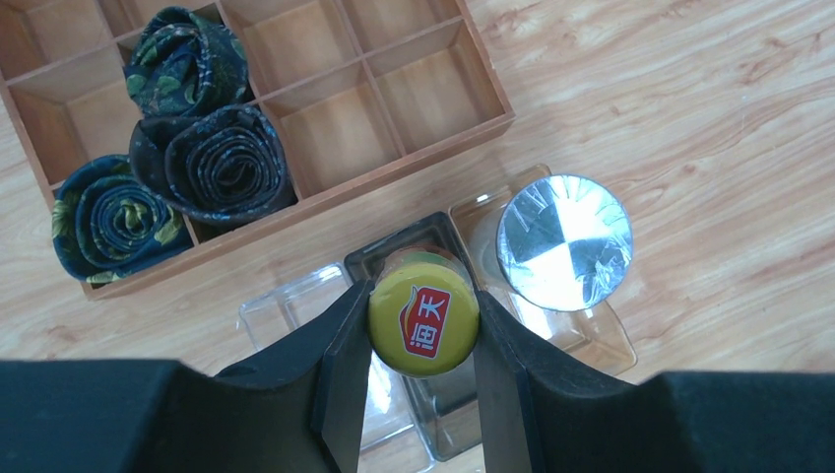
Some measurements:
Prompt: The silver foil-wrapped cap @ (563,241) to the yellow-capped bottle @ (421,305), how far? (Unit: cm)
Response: ~11.5 cm

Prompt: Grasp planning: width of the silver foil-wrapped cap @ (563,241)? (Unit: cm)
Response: ~6.7 cm

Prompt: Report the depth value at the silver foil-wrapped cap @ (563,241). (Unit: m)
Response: ~0.210 m

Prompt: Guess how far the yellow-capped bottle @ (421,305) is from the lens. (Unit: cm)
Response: ~11.9 cm

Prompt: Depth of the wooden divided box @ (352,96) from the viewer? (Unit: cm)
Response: ~36.3 cm

